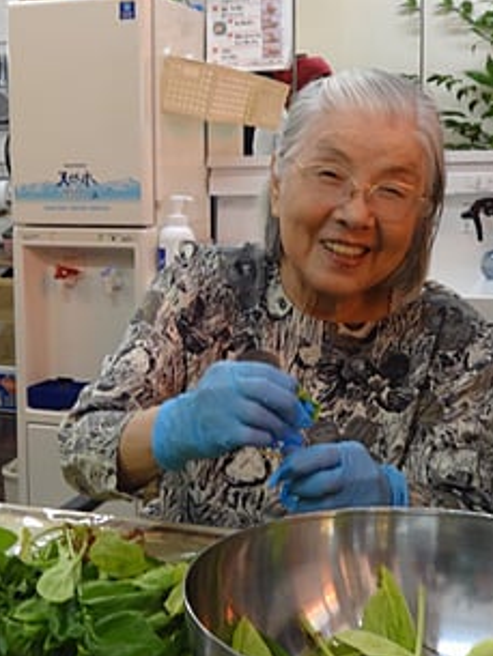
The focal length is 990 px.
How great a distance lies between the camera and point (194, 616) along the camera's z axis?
0.71 metres

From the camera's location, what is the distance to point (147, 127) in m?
2.62

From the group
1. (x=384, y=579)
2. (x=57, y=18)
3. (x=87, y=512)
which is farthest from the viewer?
(x=57, y=18)

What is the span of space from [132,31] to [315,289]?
1386mm

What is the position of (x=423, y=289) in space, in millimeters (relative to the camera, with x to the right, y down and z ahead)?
(262, -59, 1508)

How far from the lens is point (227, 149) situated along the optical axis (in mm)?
3113

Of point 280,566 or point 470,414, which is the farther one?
point 470,414

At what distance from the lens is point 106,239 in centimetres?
270

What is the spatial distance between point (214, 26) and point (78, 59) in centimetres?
65

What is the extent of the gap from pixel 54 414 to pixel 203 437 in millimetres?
1611

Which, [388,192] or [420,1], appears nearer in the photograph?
[388,192]

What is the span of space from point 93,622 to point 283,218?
2.61 feet

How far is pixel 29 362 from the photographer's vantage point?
112 inches

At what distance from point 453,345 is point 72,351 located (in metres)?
1.64

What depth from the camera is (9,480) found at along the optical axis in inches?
120

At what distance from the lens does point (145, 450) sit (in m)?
1.32

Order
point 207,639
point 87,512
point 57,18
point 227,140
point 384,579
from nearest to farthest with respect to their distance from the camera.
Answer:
point 207,639, point 384,579, point 87,512, point 57,18, point 227,140

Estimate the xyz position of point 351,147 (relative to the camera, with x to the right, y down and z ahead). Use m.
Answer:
(0.15, -0.25, 1.38)

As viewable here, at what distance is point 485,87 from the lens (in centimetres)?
288

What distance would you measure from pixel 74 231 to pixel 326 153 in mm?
1470

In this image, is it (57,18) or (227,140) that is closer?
(57,18)

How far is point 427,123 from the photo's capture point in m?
1.41

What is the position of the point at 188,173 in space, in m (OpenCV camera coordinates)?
(-0.17, -0.46, 2.91)
